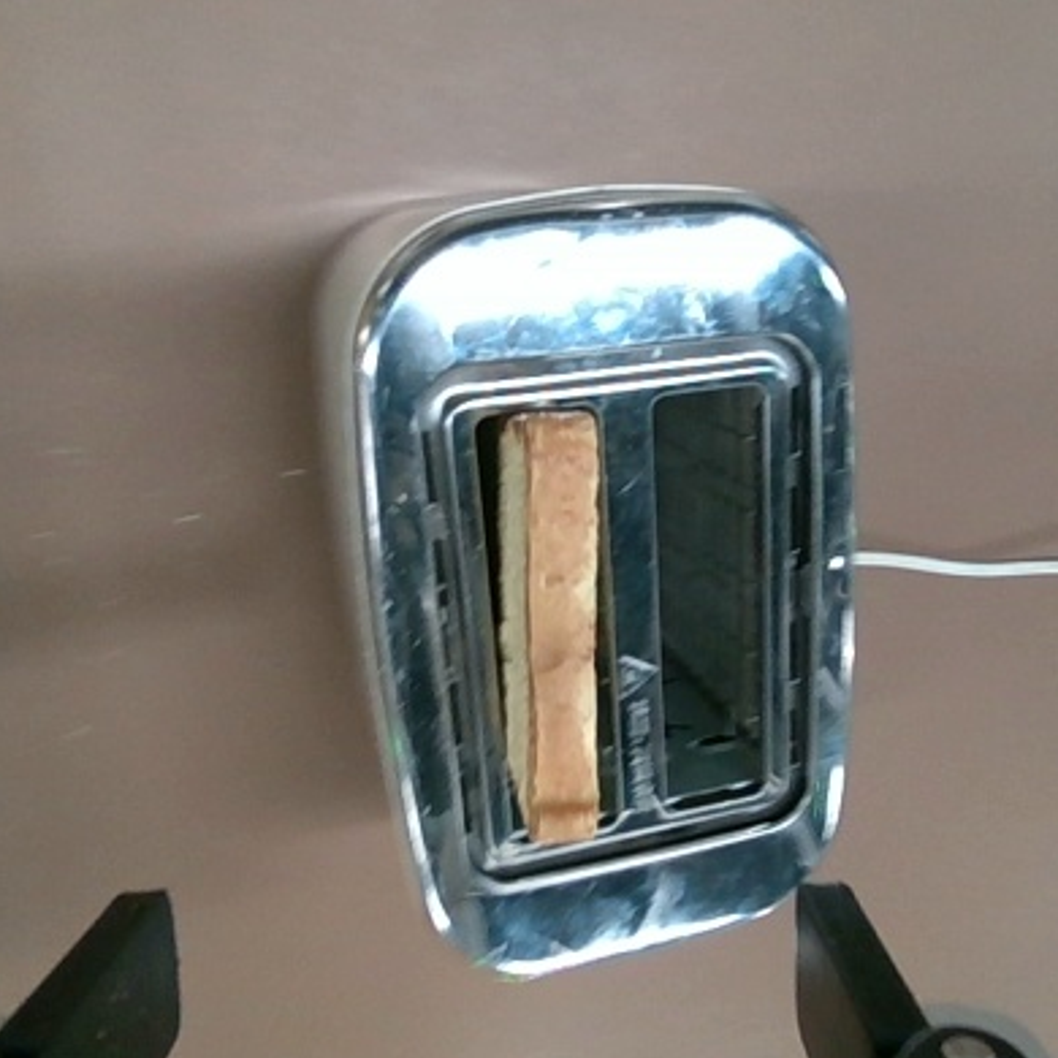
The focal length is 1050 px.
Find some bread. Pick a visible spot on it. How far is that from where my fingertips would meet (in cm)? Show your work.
Where the fingertips would meet: pixel (488, 904), depth ≈ 16.4 cm
Bread: pixel (557, 628), depth ≈ 28.4 cm
Ahead = object depth − fingertip depth = 28.4 − 16.4 = 12.0 cm
Right of the fingertips ≈ 1.1 cm
Down from the fingertips ≈ -3.1 cm
Total distance = √(ahead² + right² + down²) = √(12.0² + 1.1² + (-3.1)²) = 12.4 cm
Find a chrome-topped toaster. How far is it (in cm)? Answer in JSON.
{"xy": [606, 313], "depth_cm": 29.0}
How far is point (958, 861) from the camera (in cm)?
63.0
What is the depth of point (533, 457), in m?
0.28
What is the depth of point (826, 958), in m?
0.13
